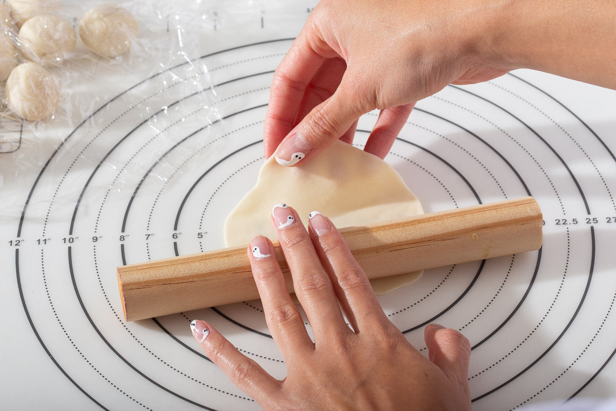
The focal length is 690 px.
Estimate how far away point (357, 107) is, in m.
0.338
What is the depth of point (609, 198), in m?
0.384
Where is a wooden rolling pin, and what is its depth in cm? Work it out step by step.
Pixel: (364, 246)
Edges: (120, 296), (539, 222)
Span in pixels = sqrt((539 - 120)^2 + (296 - 222)^2) = 425 px
Physical span ≈ 20.2 cm
Depth = focal length * physical span / span in pixels = 690 * 20.2 / 425 = 32.8 cm
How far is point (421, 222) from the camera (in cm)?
33.3
